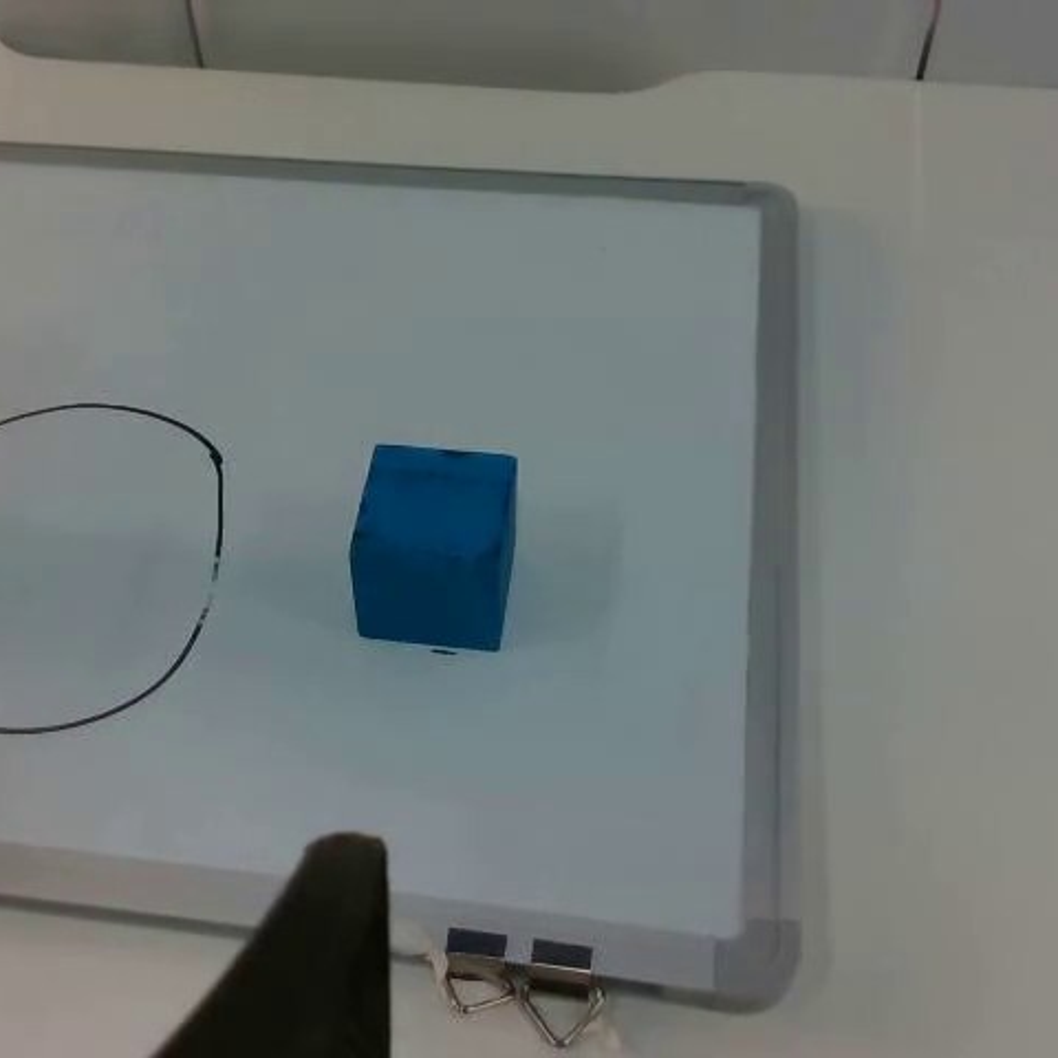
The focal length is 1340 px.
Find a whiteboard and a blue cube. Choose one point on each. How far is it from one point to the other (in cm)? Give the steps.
Whiteboard: pixel (307, 314), depth ≈ 59.2 cm
Blue cube: pixel (435, 530), depth ≈ 43.9 cm
Gap in the image plane ≈ 11.5 cm
Depth gap = 59.2 - 43.9 = 15.3 cm
Distance = √(gap in the image plane² + depth gap²) = √(11.5² + 15.3²) = 19.1 cm
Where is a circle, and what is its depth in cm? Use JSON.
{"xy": [34, 596], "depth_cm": 49.6}
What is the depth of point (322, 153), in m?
0.68
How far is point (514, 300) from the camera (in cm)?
59.1
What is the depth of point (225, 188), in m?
0.66
